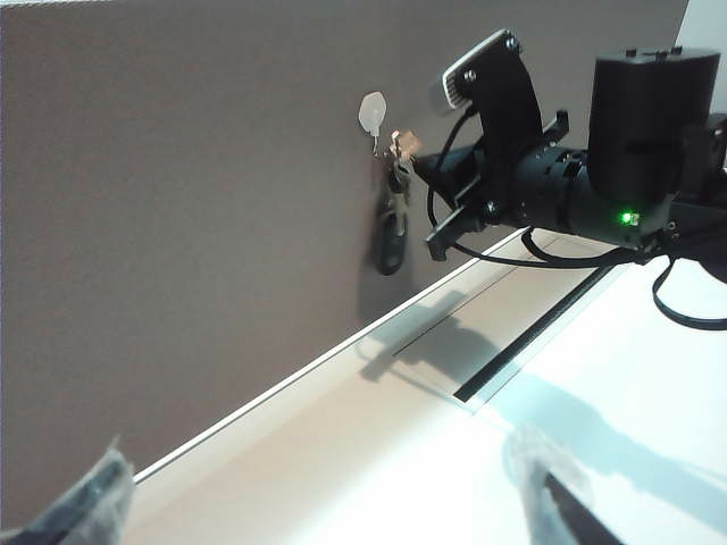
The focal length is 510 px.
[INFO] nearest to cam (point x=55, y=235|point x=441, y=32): point x=55, y=235
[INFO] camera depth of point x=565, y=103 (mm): 668
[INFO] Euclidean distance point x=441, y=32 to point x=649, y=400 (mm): 393
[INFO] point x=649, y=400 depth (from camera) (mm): 499
